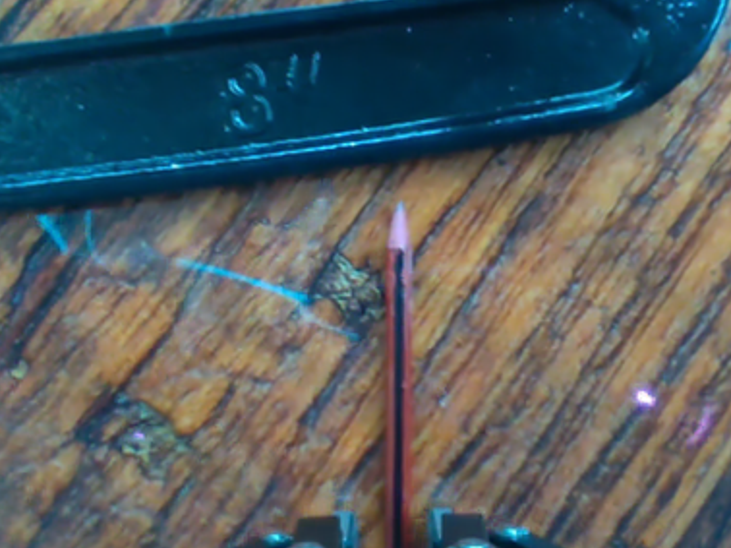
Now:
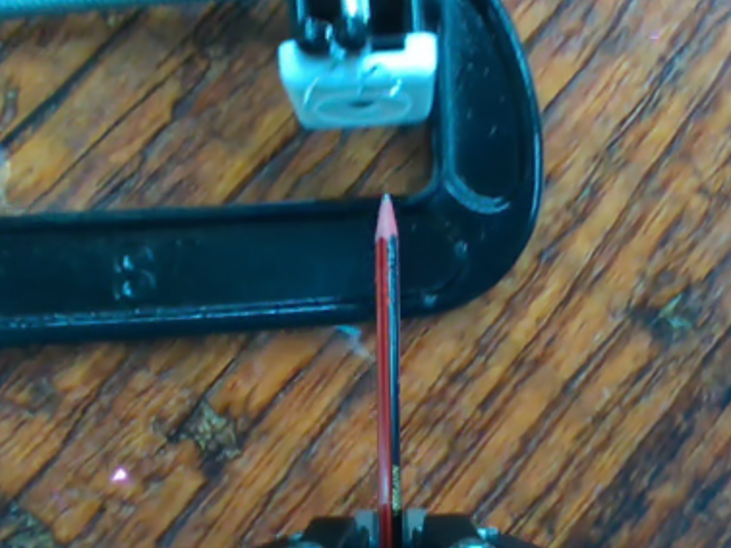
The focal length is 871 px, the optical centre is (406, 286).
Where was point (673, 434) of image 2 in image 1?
out of view
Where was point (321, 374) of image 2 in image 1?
[477, 210]
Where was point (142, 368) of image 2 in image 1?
[260, 220]
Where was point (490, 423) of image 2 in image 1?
[684, 249]
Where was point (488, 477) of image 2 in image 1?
[687, 313]
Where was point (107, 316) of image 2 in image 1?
[215, 155]
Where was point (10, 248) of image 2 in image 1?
[88, 79]
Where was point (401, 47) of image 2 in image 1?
out of view
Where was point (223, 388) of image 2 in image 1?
[359, 236]
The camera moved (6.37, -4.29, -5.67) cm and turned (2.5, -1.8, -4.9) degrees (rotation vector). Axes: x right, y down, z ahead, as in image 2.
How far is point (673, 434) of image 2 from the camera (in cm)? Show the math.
In image 1: out of view, so can't triangulate
Depth: about 32.6 cm
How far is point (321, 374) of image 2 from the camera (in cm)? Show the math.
In image 1: (477, 210)
Lens distortion: small
Corrected for the turn = (477, 210) rotated by (-2.5, 1.8, 4.9) degrees = (509, 255)
Parallax in x = 509 - 321 = 188 px
Pixels from centre = 509 - 406 = 103 px
Depth = (focal length * move right - pixels from centre * move ahead) / parallax = (871 * 6.37 - 103 * (-5.67)) / 188 = (5548.27 - (-584.01)) / 188 = 6132.28 / 188 = 32.6 cm
